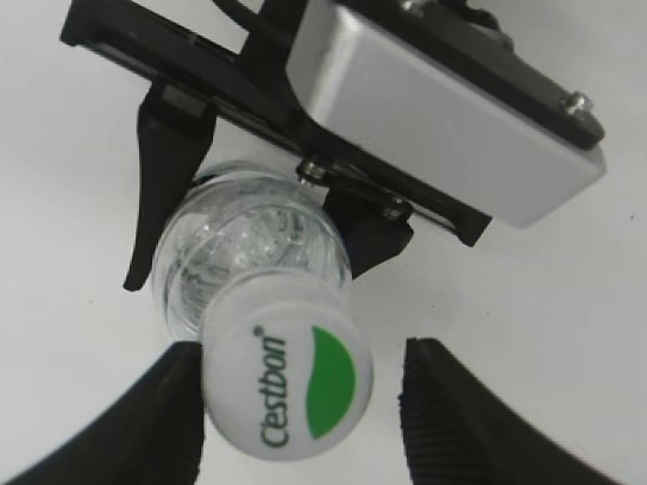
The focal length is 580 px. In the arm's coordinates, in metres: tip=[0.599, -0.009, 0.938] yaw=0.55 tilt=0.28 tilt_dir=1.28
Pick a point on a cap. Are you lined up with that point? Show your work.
Cap: pixel (286, 363)
Going straight down, the gripper lands at: (307, 385)
Error right in the picture ~ -0.007 m
Error up in the picture ~ 0.013 m
Picture right, in the arm's axes = (cos(yaw), sin(yaw)) = (cos(0.55), sin(0.55)) = (0.853, 0.523)
Picture up, in the arm's axes = (-sin(yaw), cos(yaw)) = (-0.523, 0.853)
Move = error right * picture right + error up * picture up = -0.007 * (0.853, 0.523) + 0.013 * (-0.523, 0.853) = (-0.013, 0.007) m
New position = tip + move = (0.599, -0.009) + (-0.013, 0.007) = (0.586, -0.002) m
Distance to move = sqrt((-0.013)**2 + 0.007**2) = 0.015 m
Lined up (within 0.02 m)? 0.015 < 0.02, so yes
